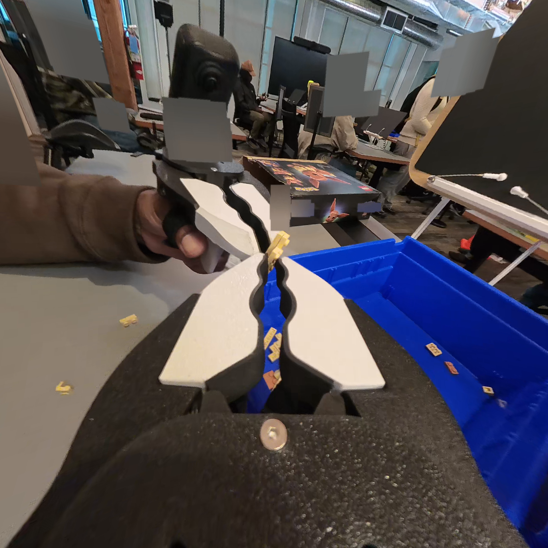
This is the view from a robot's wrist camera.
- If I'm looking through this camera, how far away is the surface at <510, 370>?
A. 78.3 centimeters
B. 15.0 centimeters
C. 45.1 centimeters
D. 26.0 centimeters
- D.
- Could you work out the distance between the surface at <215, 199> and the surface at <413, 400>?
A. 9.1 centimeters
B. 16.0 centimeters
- B.
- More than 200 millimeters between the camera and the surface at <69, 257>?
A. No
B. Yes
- B.
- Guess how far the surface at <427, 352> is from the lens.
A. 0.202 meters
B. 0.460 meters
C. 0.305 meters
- C.
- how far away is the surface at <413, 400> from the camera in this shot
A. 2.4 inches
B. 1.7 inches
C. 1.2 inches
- A.
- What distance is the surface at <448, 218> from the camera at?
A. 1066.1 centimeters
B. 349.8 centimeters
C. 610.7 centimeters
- B.
